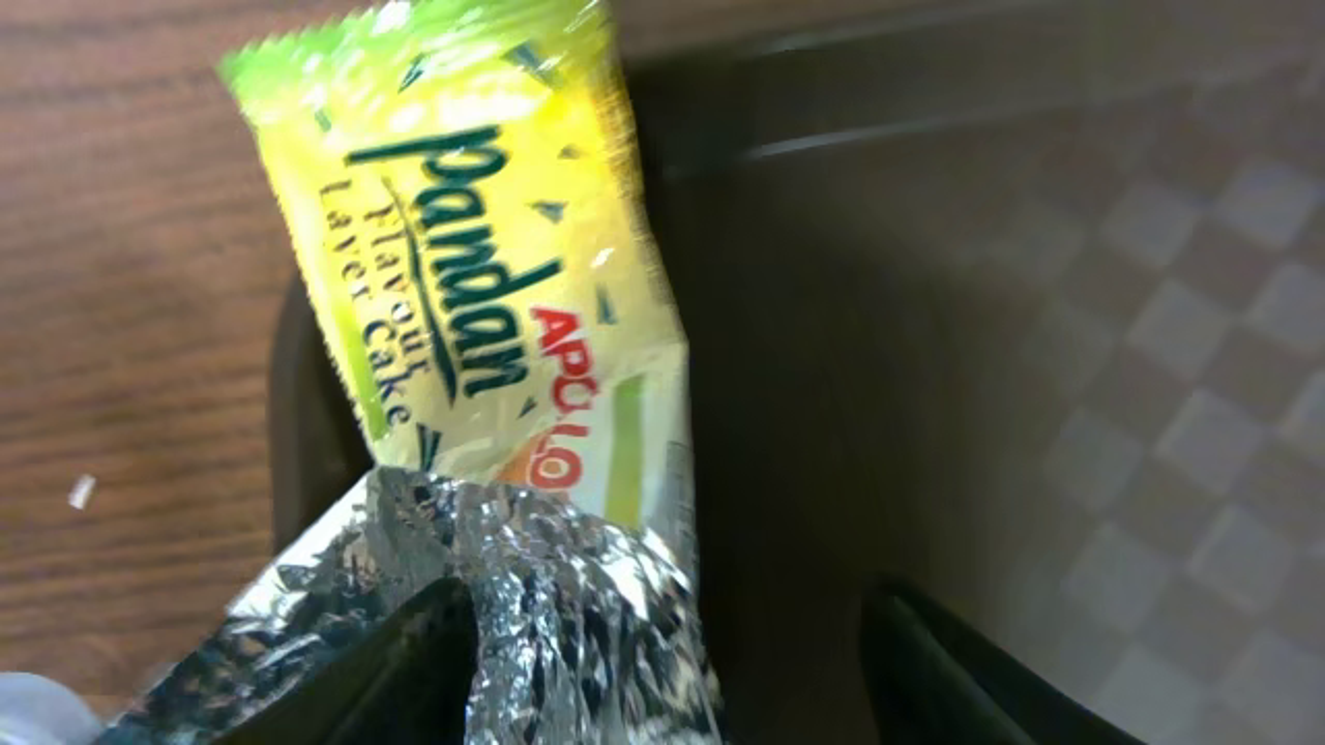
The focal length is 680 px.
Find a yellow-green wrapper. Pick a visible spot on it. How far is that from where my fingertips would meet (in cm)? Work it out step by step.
Where the fingertips would meet: at (660, 611), depth ≈ 9.5 cm
Yellow-green wrapper: at (439, 110), depth ≈ 9.1 cm
Forward = object depth − fingertip depth = 9.1 − 9.5 = -0.4 cm
Right of the fingertips ≈ -3.0 cm
Down from the fingertips ≈ -7.0 cm
Straight-line distance = √(forward² + right² + down²) = √((-0.4)² + (-3.0)² + (-7.0)²) = 7.6 cm
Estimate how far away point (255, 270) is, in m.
0.125
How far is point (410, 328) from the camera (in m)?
0.090
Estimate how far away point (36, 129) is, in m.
0.135
